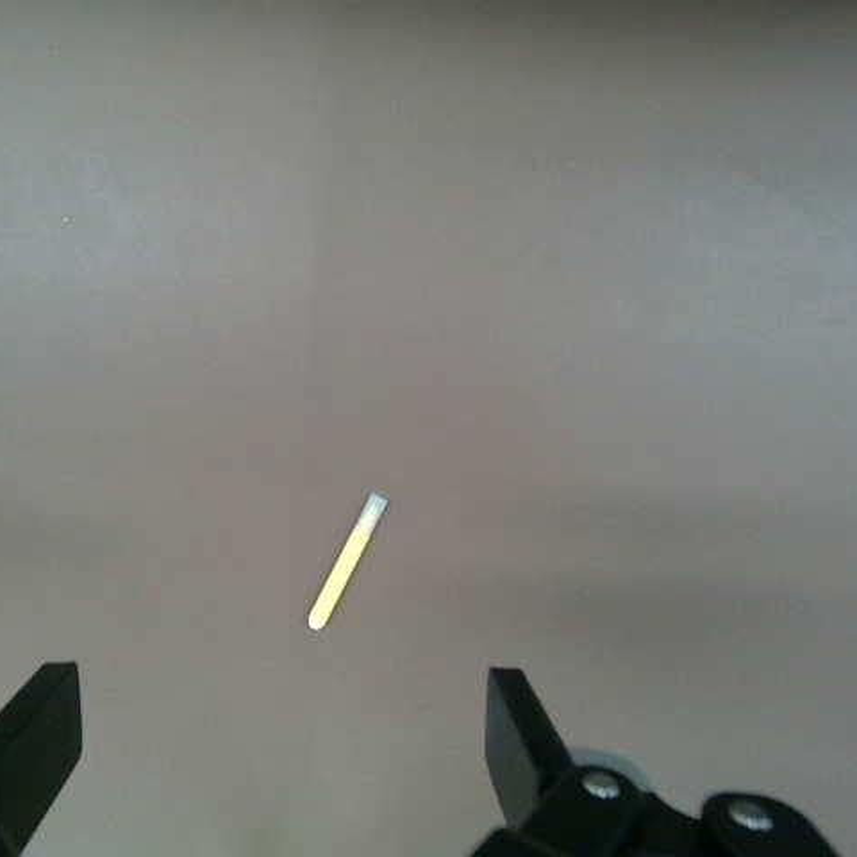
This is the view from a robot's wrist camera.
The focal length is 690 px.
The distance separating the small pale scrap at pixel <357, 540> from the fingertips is 442 millimeters.
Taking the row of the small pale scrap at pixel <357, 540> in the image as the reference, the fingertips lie below it.
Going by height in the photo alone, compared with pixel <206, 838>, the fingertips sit higher.
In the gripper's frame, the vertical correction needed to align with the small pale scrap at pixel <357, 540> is 86 millimeters down.
